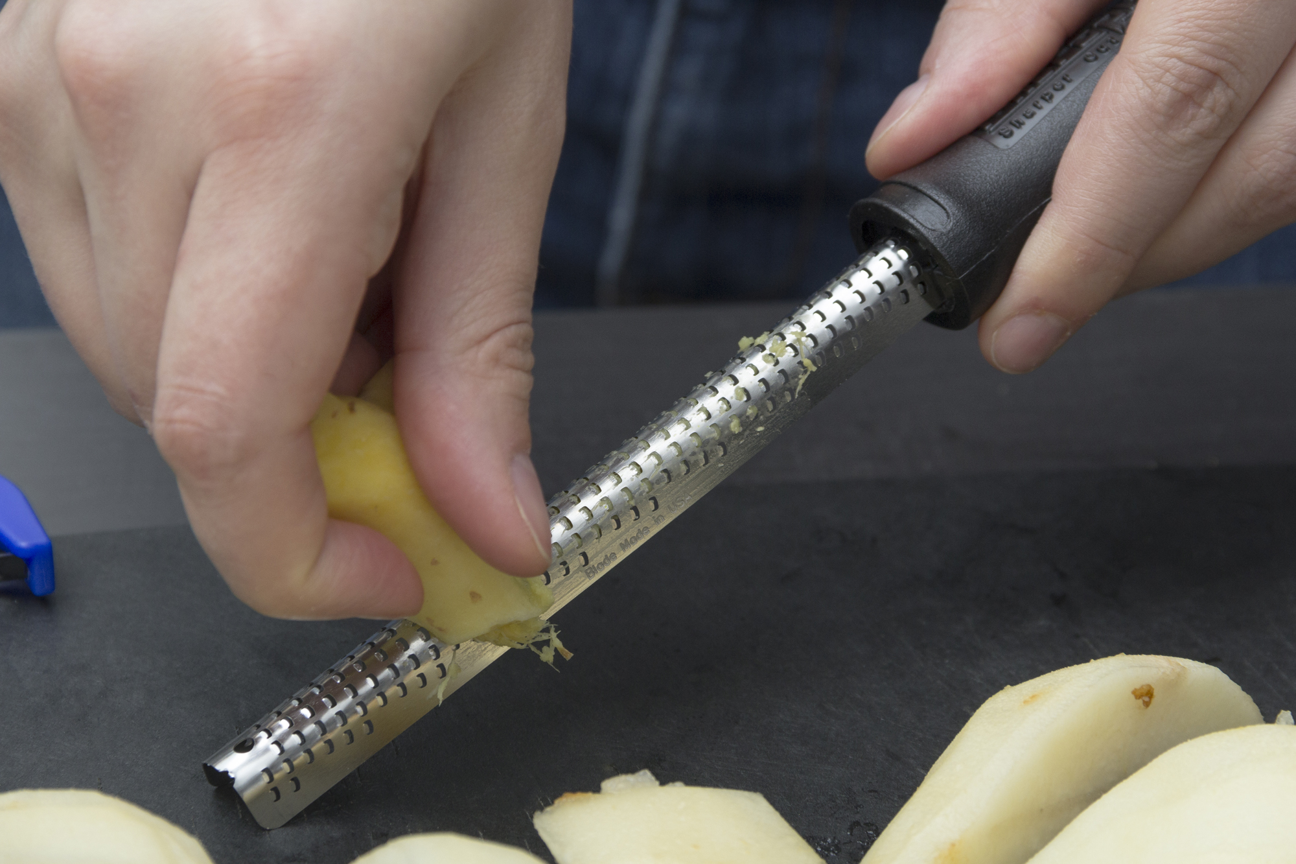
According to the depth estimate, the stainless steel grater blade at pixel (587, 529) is 33 centimeters from the camera.
